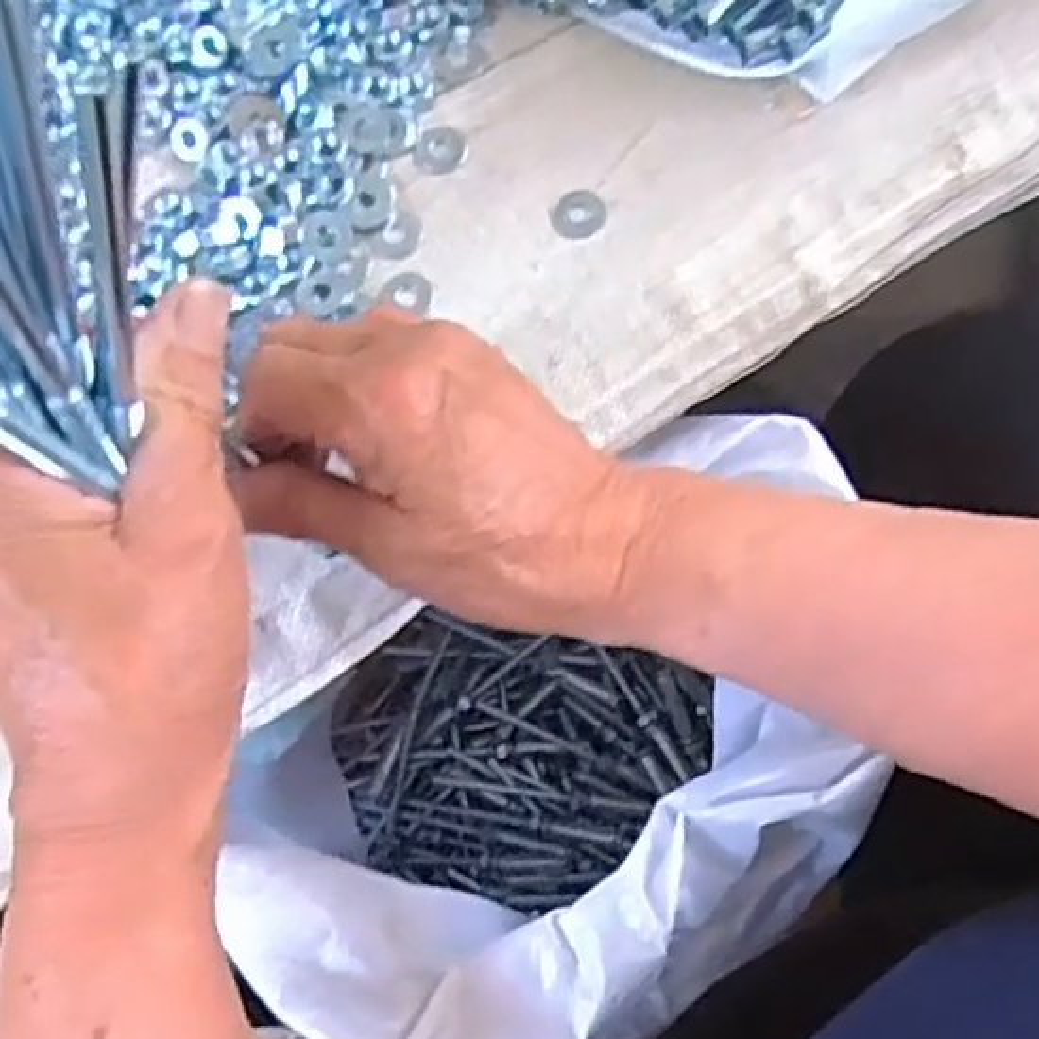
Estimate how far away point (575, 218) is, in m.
0.40
